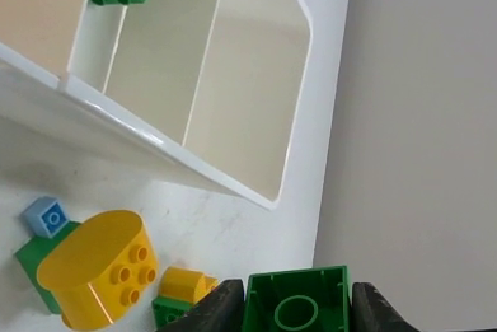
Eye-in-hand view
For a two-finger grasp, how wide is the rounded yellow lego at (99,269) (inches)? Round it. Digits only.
2

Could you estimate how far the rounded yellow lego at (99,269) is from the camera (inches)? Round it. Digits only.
10

